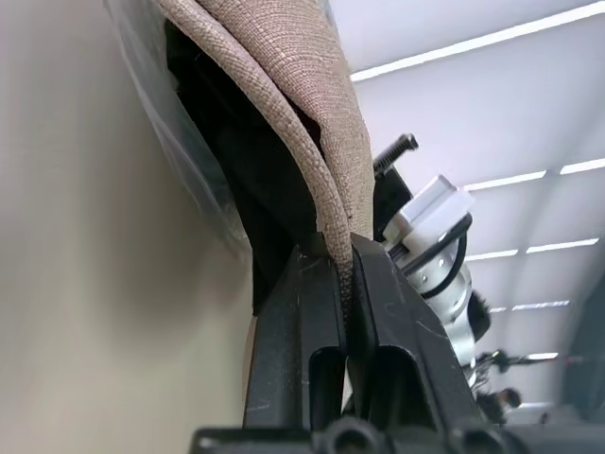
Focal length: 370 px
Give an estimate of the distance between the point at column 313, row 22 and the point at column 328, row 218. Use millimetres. approximately 53 millimetres
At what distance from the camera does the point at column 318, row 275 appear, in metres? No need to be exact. approximately 0.07 metres
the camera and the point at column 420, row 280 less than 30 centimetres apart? yes
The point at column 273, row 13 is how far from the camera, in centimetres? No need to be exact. approximately 8 centimetres
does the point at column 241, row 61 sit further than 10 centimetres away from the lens no
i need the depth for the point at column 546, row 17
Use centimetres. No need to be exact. approximately 129 centimetres
